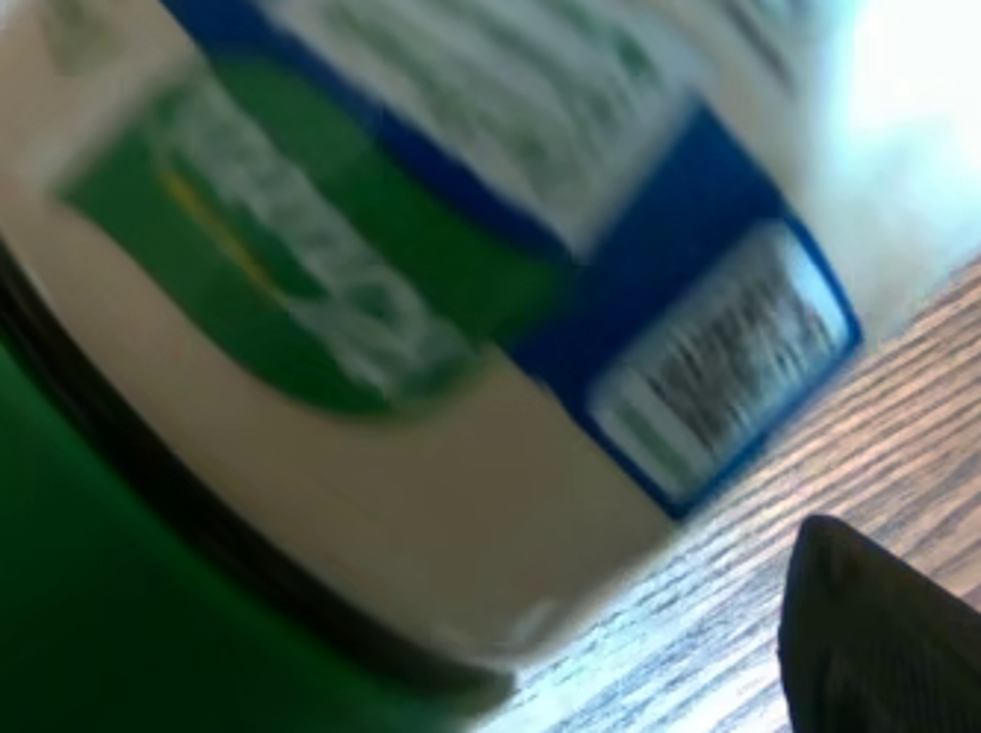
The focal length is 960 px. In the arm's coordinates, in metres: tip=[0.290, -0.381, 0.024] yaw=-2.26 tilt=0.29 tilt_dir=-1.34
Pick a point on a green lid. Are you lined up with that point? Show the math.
Green lid: at (7, 625)
Going straight down, the gripper lands at: (338, 442)
Gap right in the image ~ -0.027 m
Gap up in the image ~ 0.020 m (as if seen from straight overhead; perspective puts the point's pixel below the landing spot)
Image right, in the arm's axes = (cos(yaw), sin(yaw)) = (cos(-2.26), sin(-2.26)) = (-0.636, -0.772)
Image up, in the arm's axes = (-sin(yaw), cos(yaw)) = (0.772, -0.636)
Move = gap right * image right + gap up * image up = -0.027 * (-0.636, -0.772) + 0.020 * (0.772, -0.636) = (0.033, 0.008) m
New position = tip + move = (0.290, -0.381) + (0.033, 0.008) = (0.323, -0.373) m
Length of the move = sqrt(0.033**2 + 0.008**2) = 0.034 m
Lined up (within 0.02 m)? 0.034 >= 0.02, so no
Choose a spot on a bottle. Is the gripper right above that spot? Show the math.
Bottle: at (517, 98)
Going straight down, the gripper lands at: (338, 442)
Gap right in the image ~ 0.001 m
Gap up in the image ~ 0.050 m
Image right, in the arm's axes = (cos(yaw), sin(yaw)) = (cos(-2.26), sin(-2.26)) = (-0.636, -0.772)
Image up, in the arm's axes = (-sin(yaw), cos(yaw)) = (0.772, -0.636)
Move = gap right * image right + gap up * image up = 0.001 * (-0.636, -0.772) + 0.050 * (0.772, -0.636) = (0.038, -0.033) m
New position = tip + move = (0.290, -0.381) + (0.038, -0.033) = (0.328, -0.414) m
Length of the move = sqrt(0.038**2 + (-0.033)**2) = 0.050 m
Lined up (within 0.02 m)? 0.050 >= 0.02, so no
